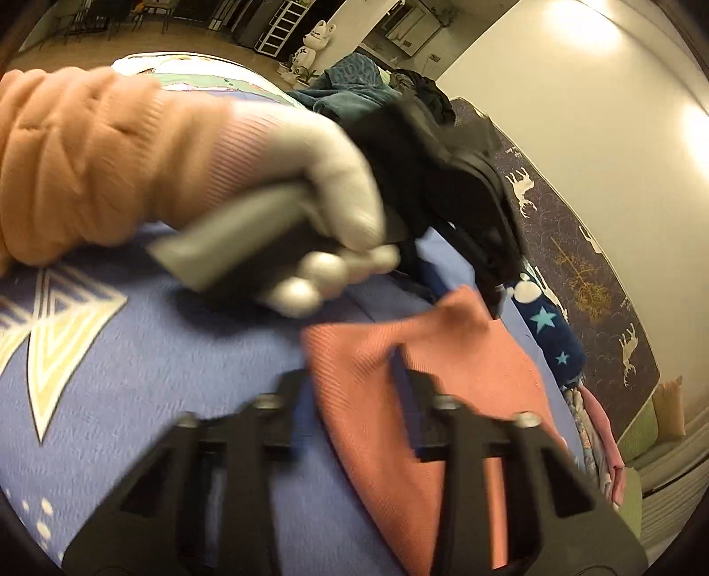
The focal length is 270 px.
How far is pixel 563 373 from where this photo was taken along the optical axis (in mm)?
376

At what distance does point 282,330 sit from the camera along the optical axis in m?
0.15

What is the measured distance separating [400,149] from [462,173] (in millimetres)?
32

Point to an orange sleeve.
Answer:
(80, 155)

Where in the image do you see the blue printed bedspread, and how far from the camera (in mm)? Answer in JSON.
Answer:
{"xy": [155, 355], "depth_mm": 97}

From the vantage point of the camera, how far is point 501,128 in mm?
1182

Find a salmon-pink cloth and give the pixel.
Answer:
[465, 368]

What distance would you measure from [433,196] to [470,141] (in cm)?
5.6

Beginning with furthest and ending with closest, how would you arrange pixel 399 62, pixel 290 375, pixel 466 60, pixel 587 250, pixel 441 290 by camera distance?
pixel 399 62 → pixel 466 60 → pixel 587 250 → pixel 441 290 → pixel 290 375

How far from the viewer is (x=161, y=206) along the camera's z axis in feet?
0.32

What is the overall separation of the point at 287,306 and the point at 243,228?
1.52 inches

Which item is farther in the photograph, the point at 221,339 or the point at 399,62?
the point at 399,62

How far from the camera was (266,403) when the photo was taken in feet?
0.25

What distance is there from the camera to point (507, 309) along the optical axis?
1.304ft

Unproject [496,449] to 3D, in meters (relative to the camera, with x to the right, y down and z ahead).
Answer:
(0.042, 0.050, 0.062)

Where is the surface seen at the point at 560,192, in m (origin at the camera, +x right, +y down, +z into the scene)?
(1.029, -0.447, 1.021)

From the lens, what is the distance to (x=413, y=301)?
22.7 centimetres

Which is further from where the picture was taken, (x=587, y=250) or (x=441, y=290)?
(x=587, y=250)

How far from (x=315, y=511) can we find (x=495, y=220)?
16.8 cm

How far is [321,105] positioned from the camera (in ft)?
2.32
